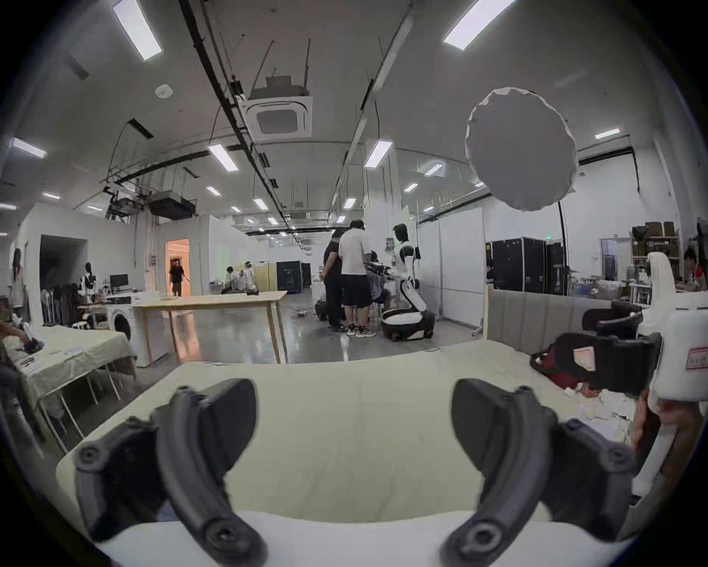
<question>Tell me how far into the scene point (x=343, y=257) sits, measured from the camera. [feet]</question>
<answer>9.4</answer>
<question>Tell me how far into the scene point (x=305, y=356) sits, measured from the camera. [feet]</question>
<answer>7.5</answer>
<question>Tell me how far into the scene point (x=392, y=324) sits, measured from the camera. [feet]</question>
<answer>8.6</answer>
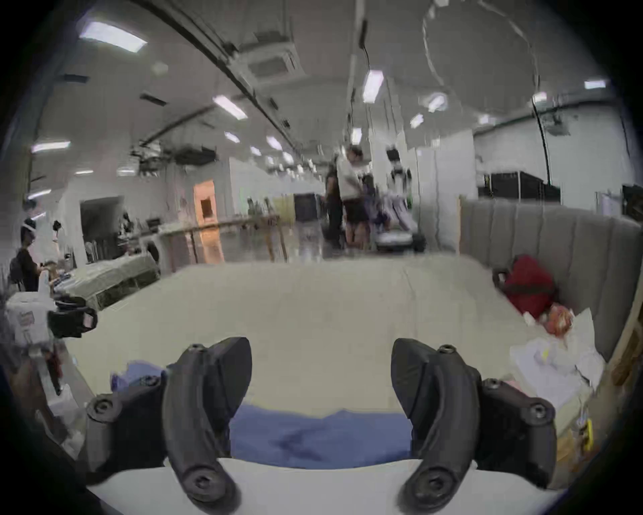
<question>Tell me how far into the scene point (x=170, y=288) sits, measured from the camera. [feet]</question>
<answer>2.8</answer>
<question>Tell me how far into the scene point (x=450, y=172) sits, measured from the camera. [feet]</question>
<answer>7.7</answer>
<question>Tell me how far into the scene point (x=194, y=151) sits, measured from the camera. [feet]</question>
<answer>16.1</answer>
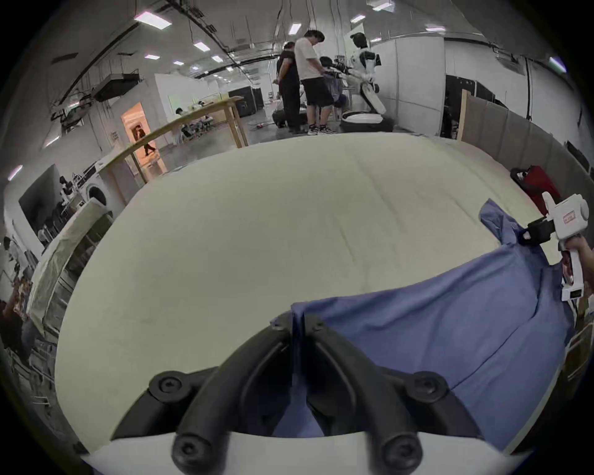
<question>Tell me how far into the scene point (x=275, y=136) sits, measured from the camera. [feet]</question>
<answer>8.7</answer>
<question>Tell me how far into the scene point (x=253, y=148) sits, measured from the camera. [feet]</question>
<answer>2.3</answer>
<question>Tell me how far into the scene point (x=190, y=339) sits, measured from the camera. [feet]</question>
<answer>0.6</answer>
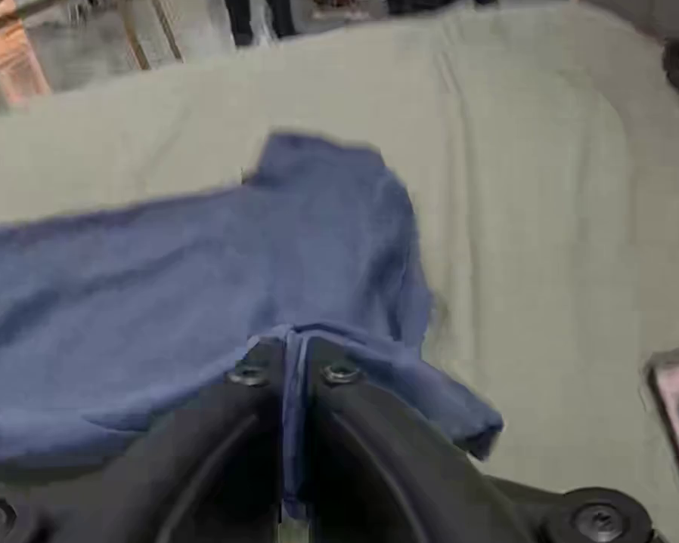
<question>Tell me how far into the scene point (x=505, y=437) sits, measured from the camera. [feet]</question>
<answer>0.9</answer>
<question>Tell me how far into the scene point (x=445, y=325) sits, measured from the camera. [feet]</question>
<answer>1.2</answer>
<question>Tell me how far into the scene point (x=360, y=111) sits, measured from the camera. [feet]</question>
<answer>2.0</answer>
